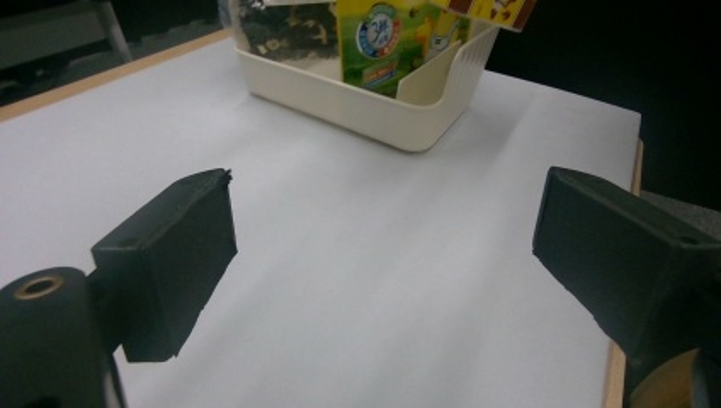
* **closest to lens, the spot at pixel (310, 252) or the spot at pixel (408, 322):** the spot at pixel (408, 322)
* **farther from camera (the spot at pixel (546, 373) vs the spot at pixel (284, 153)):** the spot at pixel (284, 153)
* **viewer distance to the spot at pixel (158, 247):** 6.5 cm
